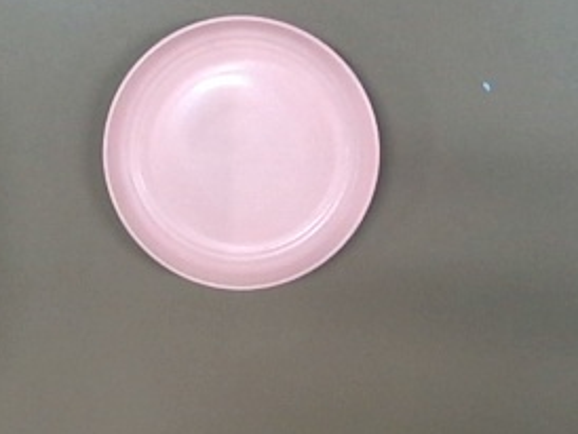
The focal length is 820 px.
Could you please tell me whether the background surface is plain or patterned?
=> Mostly plain
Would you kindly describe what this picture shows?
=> A round pink plate rests on a plain grey-brown surface, with a tiny pale speck off to the right.
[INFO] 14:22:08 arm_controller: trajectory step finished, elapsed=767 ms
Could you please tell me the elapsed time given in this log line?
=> The elapsed time in the log line is 767 ms.
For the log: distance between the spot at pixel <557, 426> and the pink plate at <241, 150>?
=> about 33.6 cm
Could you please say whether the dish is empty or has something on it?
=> The dish is empty.
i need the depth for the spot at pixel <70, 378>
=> about 64.3 cm
